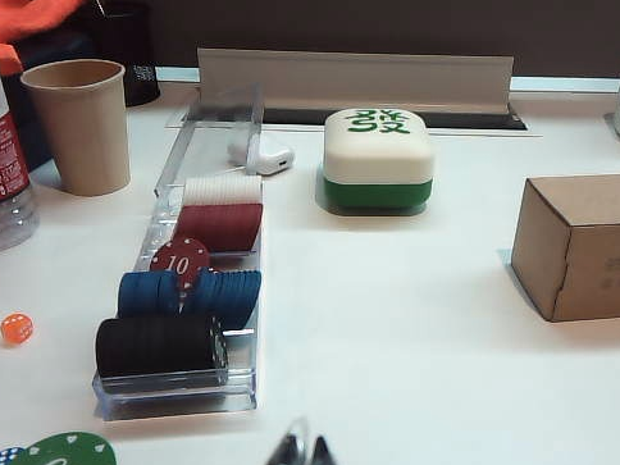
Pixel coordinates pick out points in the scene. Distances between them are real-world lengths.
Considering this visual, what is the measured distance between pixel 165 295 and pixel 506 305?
206 millimetres

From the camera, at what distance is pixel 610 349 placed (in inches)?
12.75

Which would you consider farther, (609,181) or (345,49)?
(345,49)

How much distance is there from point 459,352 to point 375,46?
1.593 feet

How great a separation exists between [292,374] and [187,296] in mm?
70

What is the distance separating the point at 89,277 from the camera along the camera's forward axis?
1.313 feet

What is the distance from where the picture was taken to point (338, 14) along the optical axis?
0.692 metres

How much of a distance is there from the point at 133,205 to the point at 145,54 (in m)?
0.276

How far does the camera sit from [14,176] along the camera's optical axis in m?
0.418

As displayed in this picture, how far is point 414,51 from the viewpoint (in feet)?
2.325

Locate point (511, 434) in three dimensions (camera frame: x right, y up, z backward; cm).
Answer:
(9.8, -9.8, -27.7)

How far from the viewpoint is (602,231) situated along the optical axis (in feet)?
1.034

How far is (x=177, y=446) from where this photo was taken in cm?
28.0

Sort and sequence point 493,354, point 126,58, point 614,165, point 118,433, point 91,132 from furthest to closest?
point 126,58 → point 614,165 → point 91,132 → point 493,354 → point 118,433

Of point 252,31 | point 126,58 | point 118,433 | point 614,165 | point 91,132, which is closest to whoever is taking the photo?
point 118,433

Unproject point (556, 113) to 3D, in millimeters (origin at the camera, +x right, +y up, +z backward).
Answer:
(287, 139, -658)

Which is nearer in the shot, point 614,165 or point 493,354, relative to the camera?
point 493,354

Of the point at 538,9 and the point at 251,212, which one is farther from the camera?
the point at 538,9

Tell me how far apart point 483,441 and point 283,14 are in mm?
567

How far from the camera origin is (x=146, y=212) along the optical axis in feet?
1.562

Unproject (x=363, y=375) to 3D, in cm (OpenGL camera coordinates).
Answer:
(2.9, -7.8, -31.3)

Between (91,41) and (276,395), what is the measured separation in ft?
1.497

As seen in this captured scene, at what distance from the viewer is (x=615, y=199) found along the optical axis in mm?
339
